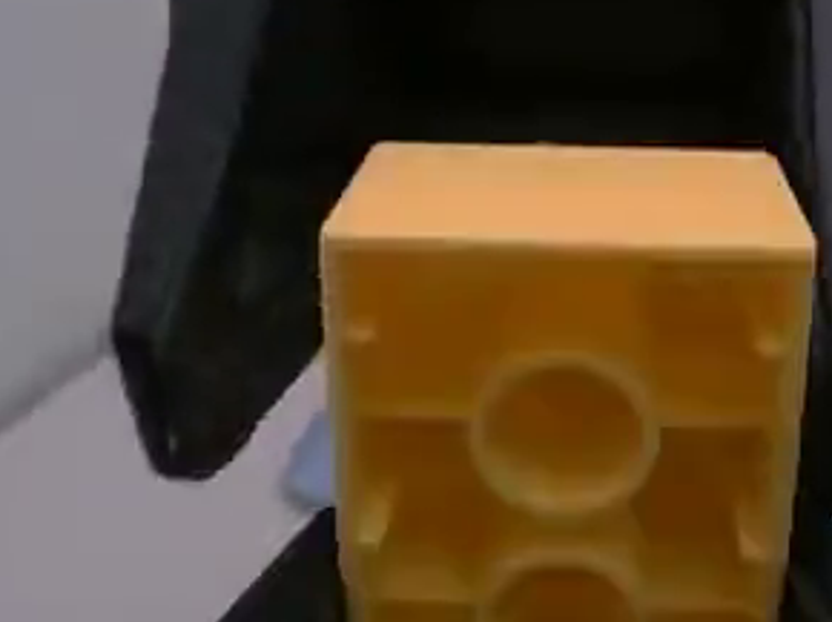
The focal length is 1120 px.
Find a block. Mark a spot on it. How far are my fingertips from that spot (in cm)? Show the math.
Where the fingertips would meet: pixel (566, 557), depth ≈ 9.5 cm
Block: pixel (572, 328), depth ≈ 7.3 cm
Ahead = object depth - fingertip depth = 7.3 - 9.5 = -2.2 cm
Right of the fingertips ≈ 0.0 cm
Down from the fingertips ≈ -2.3 cm
Straight-line distance = √(ahead² + right² + down²) = √((-2.2)² + 0.0² + (-2.3)²) = 3.2 cm
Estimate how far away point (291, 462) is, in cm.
60.9
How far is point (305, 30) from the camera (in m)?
0.112
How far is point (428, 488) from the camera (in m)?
0.077
